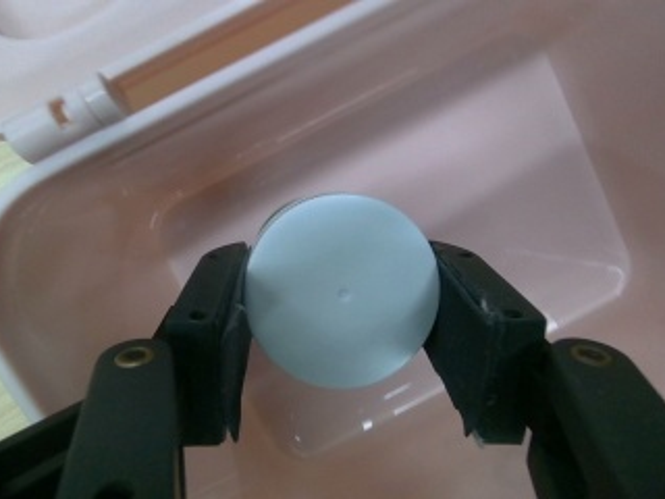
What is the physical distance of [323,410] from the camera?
22.6cm

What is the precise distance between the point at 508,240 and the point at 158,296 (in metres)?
0.168

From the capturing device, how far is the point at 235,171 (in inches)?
8.00

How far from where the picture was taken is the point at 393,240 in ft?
0.305

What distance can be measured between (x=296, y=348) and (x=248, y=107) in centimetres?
13.9

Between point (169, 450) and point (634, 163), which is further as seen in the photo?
point (634, 163)

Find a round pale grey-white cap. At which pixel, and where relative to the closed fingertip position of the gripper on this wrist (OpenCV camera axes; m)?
(341,292), offset (0.002, 0.001, -0.023)

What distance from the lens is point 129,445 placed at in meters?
0.050

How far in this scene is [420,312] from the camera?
94 mm

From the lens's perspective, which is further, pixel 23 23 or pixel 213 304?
pixel 23 23

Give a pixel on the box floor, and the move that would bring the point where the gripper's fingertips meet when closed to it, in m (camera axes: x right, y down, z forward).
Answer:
(562, 208), offset (0.112, -0.027, 0.117)

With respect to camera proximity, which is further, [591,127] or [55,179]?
[591,127]

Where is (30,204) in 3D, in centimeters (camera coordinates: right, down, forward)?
(-6.0, -0.9, 8.4)

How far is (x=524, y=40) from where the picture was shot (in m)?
0.215

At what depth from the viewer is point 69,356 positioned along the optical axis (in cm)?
10.2

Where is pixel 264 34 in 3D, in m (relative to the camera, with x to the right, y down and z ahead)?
(-0.014, -0.044, 0.091)

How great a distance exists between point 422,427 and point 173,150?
17.5 centimetres

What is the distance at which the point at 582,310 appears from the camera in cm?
23.9

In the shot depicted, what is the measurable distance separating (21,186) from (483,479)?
0.181 meters
